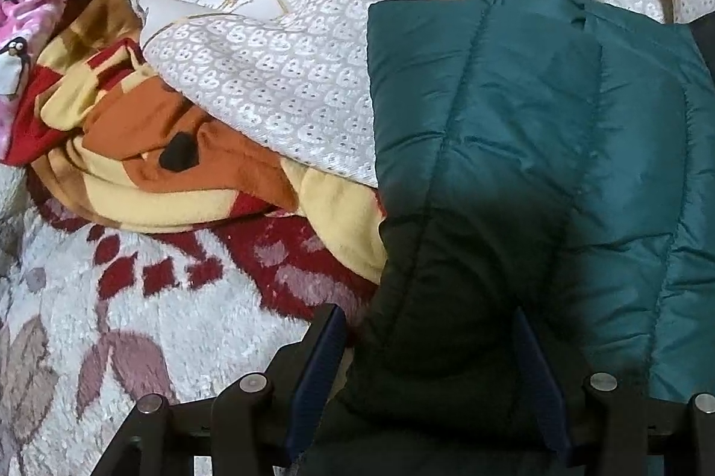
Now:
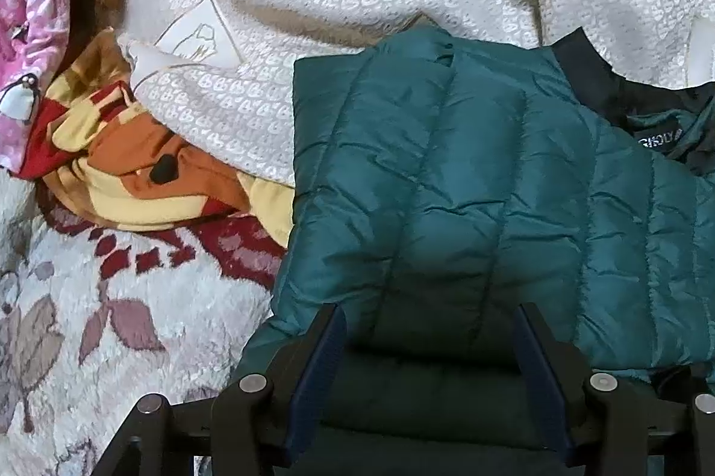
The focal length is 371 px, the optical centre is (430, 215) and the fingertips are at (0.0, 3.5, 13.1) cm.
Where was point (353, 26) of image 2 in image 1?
out of view
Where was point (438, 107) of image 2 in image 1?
[594, 92]
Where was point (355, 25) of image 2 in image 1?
out of view
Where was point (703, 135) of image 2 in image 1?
out of view
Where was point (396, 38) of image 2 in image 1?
out of view
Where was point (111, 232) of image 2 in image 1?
[114, 232]
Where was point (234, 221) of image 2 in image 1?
[274, 222]
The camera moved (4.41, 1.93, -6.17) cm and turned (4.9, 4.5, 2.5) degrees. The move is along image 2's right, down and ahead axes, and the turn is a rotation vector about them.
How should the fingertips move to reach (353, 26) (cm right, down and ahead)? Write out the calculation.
Same point in image 1: out of view, so can't triangulate
Estimated depth ≈ 23.8 cm
Right of the camera ≈ -5.5 cm
Down from the camera ≈ -13.6 cm
From the fingertips = (right, down, depth) - fingertips = (-5.5, -13.6, 23.8) - (0.0, 3.5, 13.1) = (-5.5, -17.1, 10.7) cm
Between the fingers? no
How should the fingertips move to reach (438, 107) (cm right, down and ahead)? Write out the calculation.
Same point in image 1: (594, 92)
Lens distortion: too large to triangulate
Estimated depth ≈ 19.1 cm
Right of the camera = (x - centre x) × depth / focal length = (438 - 430) × 19.1 / 371 = 0.4 cm
Down from the camera = (y - centre y) × depth / focal length = (107 - 215) × 19.1 / 371 = -5.6 cm
From the fingertips = (right, down, depth) - fingertips = (0.4, -5.6, 19.1) - (0.0, 3.5, 13.1) = (0.4, -9.1, 6.0) cm
Between the fingers? no
